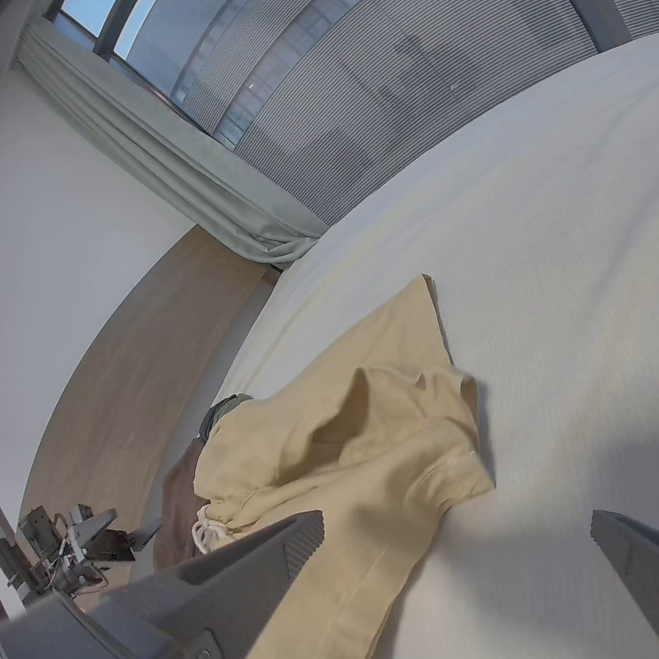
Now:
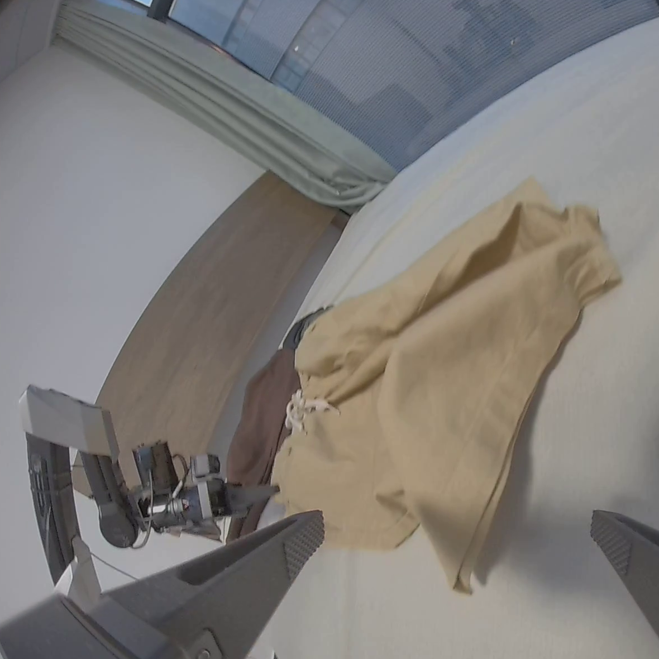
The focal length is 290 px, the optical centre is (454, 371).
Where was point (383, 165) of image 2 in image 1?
[314, 219]
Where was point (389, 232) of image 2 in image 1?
[301, 311]
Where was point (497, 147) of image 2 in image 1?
[407, 218]
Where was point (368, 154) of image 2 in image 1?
[298, 208]
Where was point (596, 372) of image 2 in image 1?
[450, 618]
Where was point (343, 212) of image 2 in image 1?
[274, 268]
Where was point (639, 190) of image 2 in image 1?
[539, 320]
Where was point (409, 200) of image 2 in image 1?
[325, 270]
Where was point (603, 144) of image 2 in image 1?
[508, 231]
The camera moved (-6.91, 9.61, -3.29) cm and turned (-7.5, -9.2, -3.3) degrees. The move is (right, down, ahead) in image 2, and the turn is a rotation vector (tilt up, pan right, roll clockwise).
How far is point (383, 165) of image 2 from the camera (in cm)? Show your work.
Same point in image 1: (314, 219)
Lens distortion: too large to triangulate
Estimated depth ≈ 108.3 cm
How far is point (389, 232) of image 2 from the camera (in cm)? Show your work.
Same point in image 1: (301, 311)
Lens distortion: too large to triangulate
Estimated depth ≈ 59.2 cm
